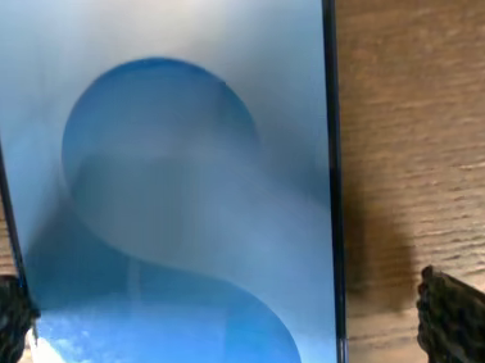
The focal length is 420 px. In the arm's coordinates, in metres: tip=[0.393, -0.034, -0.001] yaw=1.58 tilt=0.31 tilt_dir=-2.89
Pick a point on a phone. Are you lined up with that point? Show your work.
Phone: at (153, 21)
Going straight down, the gripper lands at: (222, 297)
Offset right in the image ≈ -0.014 m
Offset up in the image ≈ 0.060 m
Image right, in the arm's axes = (cos(yaw), sin(yaw)) = (cos(1.58), sin(1.58)) = (-0.009, 1.000)
Image up, in the arm's axes = (-sin(yaw), cos(yaw)) = (-1.000, -0.009)
Move = offset right × image right + offset up × image up = -0.014 × (-0.009, 1.000) + 0.060 × (-1.000, -0.009) = (-0.060, -0.015) m
New position = tip + move = (0.393, -0.034) + (-0.060, -0.015) = (0.333, -0.049) m
Distance to move = √((-0.060)² + (-0.015)²) = 0.062 m
Lined up (within 0.02 m)? 0.062 ≥ 0.02, so no
